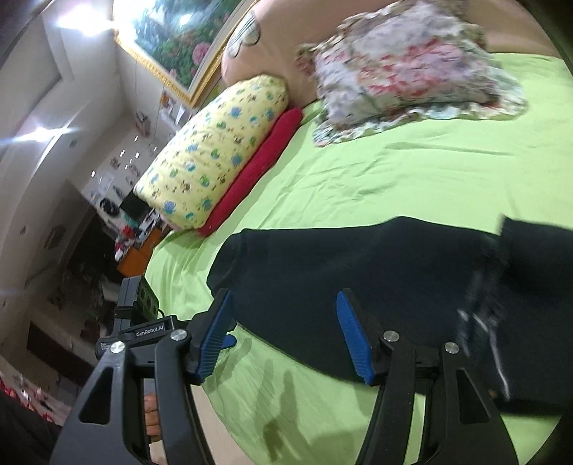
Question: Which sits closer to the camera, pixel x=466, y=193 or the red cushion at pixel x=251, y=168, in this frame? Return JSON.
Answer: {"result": "pixel x=466, y=193"}

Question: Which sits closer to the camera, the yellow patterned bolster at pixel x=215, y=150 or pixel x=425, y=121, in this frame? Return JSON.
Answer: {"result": "pixel x=425, y=121"}

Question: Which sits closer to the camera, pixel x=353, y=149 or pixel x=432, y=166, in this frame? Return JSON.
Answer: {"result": "pixel x=432, y=166"}

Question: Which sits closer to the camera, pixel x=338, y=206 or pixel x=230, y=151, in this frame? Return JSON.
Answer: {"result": "pixel x=338, y=206"}

